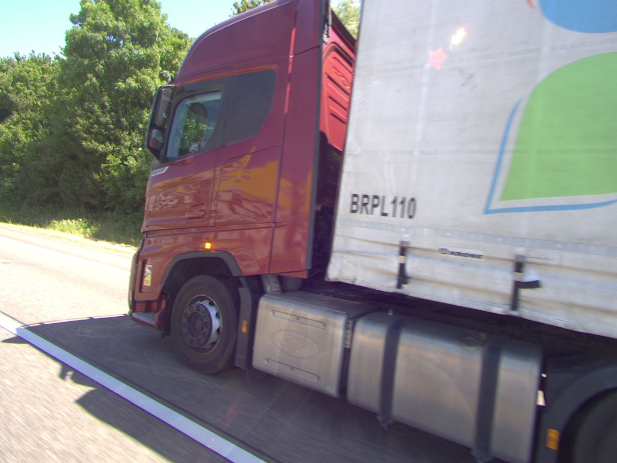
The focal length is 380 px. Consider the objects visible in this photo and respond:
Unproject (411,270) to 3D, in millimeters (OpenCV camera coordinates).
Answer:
(722, 263, 2632)

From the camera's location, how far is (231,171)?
378 cm

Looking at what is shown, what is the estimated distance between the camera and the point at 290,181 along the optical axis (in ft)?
11.0

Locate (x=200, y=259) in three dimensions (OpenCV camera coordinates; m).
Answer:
(-1.12, 0.28, 4.01)

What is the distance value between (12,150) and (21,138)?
5.29 ft

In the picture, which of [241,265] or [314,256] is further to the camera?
[241,265]

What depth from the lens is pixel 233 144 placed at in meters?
3.96

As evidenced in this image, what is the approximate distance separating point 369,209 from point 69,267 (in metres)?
9.79

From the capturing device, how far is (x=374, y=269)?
2.82 m

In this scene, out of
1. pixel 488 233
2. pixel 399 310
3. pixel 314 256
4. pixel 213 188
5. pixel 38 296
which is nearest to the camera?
pixel 488 233

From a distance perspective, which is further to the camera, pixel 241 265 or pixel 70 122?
pixel 70 122

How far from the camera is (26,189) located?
103 ft

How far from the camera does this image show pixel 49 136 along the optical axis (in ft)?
105

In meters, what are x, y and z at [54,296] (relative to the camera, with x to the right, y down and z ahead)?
(-4.26, 1.06, 6.57)

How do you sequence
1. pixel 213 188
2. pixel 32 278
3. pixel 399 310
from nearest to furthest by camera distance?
pixel 399 310 < pixel 213 188 < pixel 32 278

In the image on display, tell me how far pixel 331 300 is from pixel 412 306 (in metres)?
0.71

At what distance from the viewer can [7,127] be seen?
36.7m

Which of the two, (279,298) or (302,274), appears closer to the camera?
(302,274)

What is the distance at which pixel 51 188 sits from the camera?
97.8 feet

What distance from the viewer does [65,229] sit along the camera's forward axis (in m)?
23.6

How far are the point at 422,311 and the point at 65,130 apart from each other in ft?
96.4

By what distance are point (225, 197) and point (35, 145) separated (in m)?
35.5

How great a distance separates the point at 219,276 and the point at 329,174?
1487 millimetres
